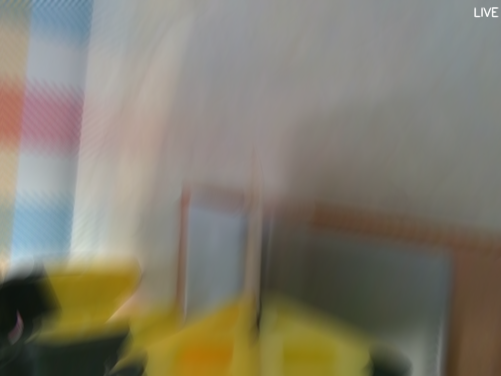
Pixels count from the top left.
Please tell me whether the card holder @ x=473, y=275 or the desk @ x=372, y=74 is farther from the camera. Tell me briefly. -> The farther one is the desk.
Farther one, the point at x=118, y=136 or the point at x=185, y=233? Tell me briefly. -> The more distant is the point at x=118, y=136.
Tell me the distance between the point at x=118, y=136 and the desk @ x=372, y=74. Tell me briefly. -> Straight line: 283 mm.
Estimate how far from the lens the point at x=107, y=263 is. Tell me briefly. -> Close to 341 mm.
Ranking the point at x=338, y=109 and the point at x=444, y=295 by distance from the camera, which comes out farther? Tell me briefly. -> The point at x=338, y=109 is more distant.
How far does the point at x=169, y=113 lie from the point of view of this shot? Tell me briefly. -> It's 238 mm away.
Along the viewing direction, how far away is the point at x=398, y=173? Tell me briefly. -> It's about 97 mm away.
